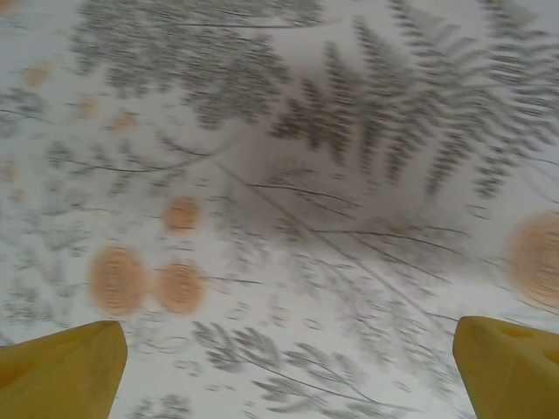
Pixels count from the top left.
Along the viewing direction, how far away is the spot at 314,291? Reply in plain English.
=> It's roughly 16.3 centimetres from the lens.
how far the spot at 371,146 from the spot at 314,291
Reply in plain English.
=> Best guess: 7.4 centimetres.
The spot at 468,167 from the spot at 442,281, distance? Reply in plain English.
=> Approximately 5.1 centimetres.
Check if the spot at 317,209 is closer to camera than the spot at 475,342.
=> no
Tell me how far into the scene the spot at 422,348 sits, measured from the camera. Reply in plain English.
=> The depth is 14.9 centimetres.
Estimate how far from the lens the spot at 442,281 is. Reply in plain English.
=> 14.9 centimetres from the camera.
